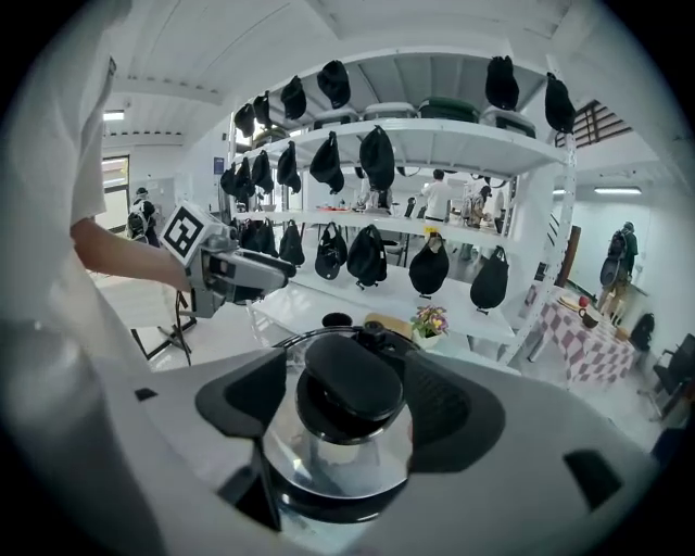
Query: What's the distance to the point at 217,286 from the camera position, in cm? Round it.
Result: About 20 cm.
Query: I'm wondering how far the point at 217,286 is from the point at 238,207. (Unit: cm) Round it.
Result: About 128 cm.
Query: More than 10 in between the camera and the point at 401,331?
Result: Yep.
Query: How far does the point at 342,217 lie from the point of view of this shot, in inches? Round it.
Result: About 29 in.
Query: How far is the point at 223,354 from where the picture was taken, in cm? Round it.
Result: About 108 cm.
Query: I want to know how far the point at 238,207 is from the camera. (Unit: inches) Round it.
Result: About 45 in.
